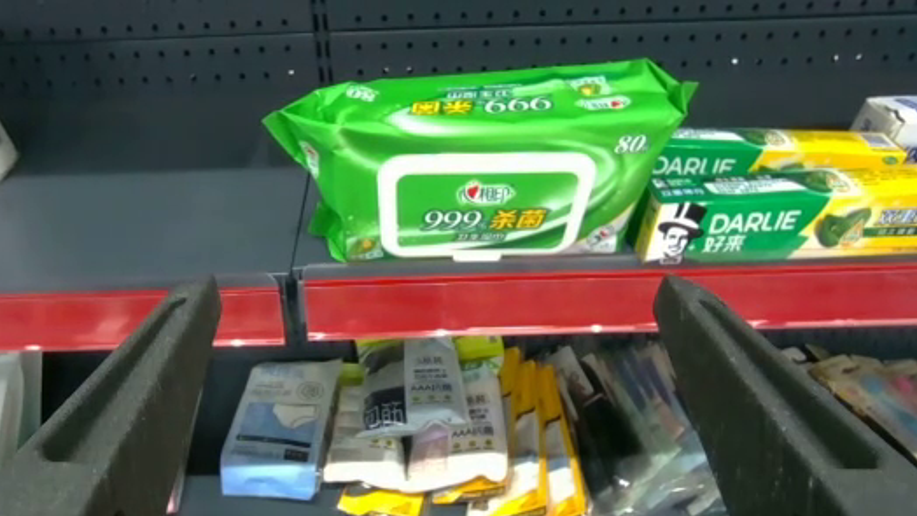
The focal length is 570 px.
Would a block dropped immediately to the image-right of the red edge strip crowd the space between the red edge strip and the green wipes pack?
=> yes
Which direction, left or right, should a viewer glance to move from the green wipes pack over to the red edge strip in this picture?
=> left
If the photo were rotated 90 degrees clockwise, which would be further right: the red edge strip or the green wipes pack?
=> the green wipes pack
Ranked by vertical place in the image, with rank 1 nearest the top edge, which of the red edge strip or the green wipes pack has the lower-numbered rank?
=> the green wipes pack
